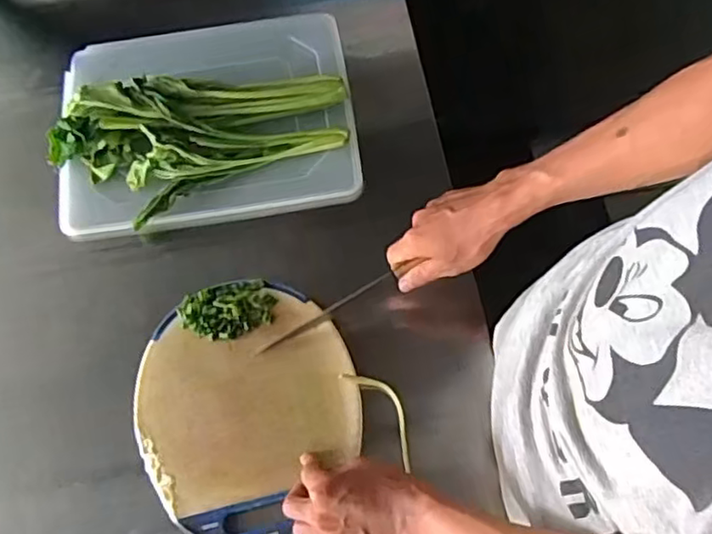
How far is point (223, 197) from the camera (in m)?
0.73
